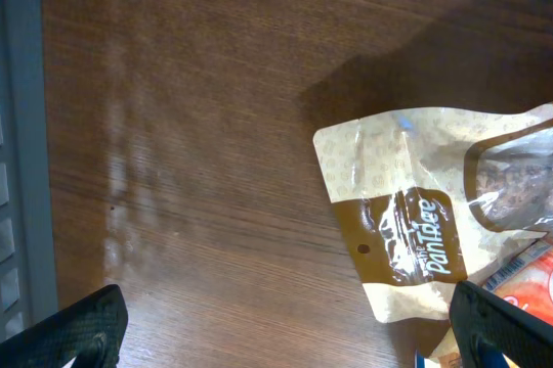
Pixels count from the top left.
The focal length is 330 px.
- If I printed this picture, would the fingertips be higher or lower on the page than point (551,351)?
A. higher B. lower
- A
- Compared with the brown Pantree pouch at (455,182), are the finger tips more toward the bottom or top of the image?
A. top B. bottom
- B
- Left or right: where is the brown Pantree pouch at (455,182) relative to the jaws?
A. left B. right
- B
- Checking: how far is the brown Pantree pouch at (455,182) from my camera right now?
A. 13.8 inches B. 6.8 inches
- B
